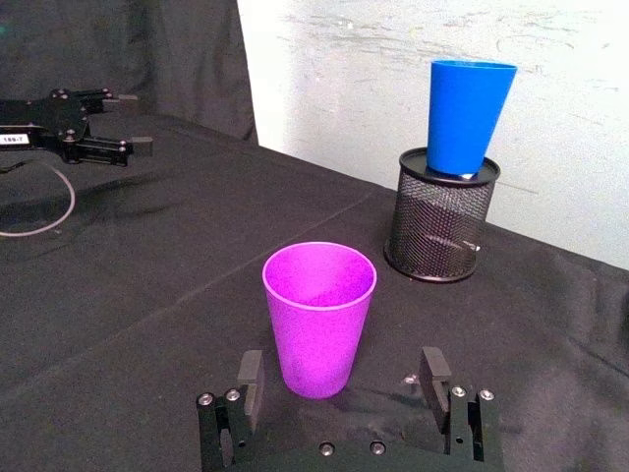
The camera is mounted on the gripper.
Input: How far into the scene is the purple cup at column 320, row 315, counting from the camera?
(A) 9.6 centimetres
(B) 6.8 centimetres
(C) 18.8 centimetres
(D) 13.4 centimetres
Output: C
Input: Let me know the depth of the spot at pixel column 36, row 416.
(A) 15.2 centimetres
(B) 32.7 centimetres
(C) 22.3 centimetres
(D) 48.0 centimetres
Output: C
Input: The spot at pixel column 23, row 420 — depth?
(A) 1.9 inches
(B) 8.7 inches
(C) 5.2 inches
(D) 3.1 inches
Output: B
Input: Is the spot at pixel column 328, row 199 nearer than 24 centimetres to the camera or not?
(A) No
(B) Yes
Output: A
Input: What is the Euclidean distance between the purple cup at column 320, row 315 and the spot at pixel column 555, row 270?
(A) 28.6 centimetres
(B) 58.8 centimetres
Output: A
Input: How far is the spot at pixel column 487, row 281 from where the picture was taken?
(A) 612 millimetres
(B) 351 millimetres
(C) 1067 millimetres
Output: B
